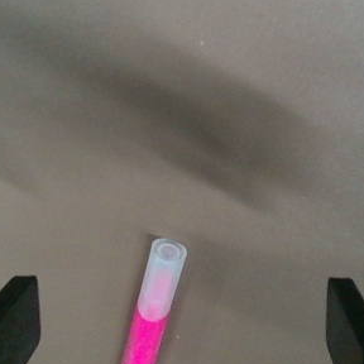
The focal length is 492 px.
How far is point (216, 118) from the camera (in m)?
0.184
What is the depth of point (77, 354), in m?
0.250
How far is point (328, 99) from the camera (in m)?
0.175
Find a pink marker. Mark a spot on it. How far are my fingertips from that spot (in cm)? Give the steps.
Where the fingertips would meet: pixel (184, 308), depth ≈ 16.4 cm
Pink marker: pixel (149, 338), depth ≈ 23.0 cm
Ahead = object depth - fingertip depth = 23.0 - 16.4 = 6.6 cm
Right of the fingertips ≈ -2.0 cm
Down from the fingertips ≈ 3.9 cm
Distance = √(ahead² + right² + down²) = √(6.6² + (-2.0)² + 3.9²) = 7.9 cm
